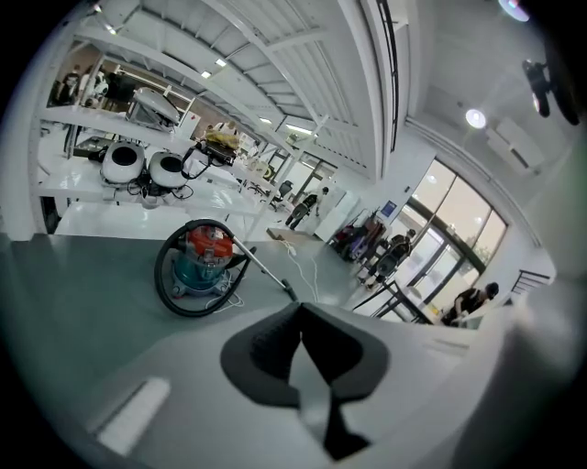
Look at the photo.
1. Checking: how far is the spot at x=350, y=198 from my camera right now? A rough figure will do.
Looks like 400 cm.
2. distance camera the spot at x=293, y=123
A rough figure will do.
Close to 336 cm.
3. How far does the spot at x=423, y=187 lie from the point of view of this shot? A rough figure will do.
I'd estimate 327 cm.
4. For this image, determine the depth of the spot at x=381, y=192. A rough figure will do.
Roughly 377 cm from the viewpoint.
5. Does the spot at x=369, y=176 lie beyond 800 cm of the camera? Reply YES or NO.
NO
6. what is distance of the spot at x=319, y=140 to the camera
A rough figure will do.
I'd estimate 418 cm.
